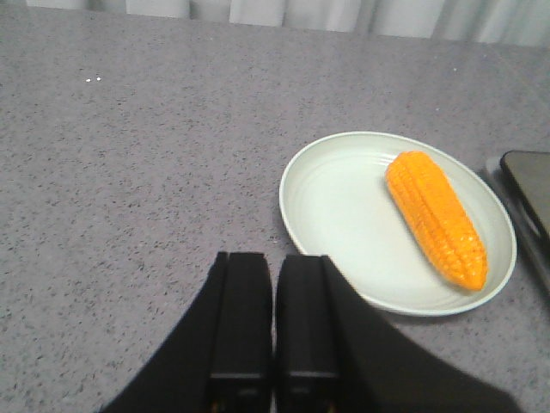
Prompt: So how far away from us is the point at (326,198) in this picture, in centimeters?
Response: about 38.7 cm

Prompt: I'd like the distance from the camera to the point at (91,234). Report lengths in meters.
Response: about 0.333 m

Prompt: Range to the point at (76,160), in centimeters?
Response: about 39.0 cm

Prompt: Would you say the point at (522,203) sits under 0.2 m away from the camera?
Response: no

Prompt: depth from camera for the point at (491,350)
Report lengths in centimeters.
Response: about 30.2 cm

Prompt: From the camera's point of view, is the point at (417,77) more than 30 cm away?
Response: yes

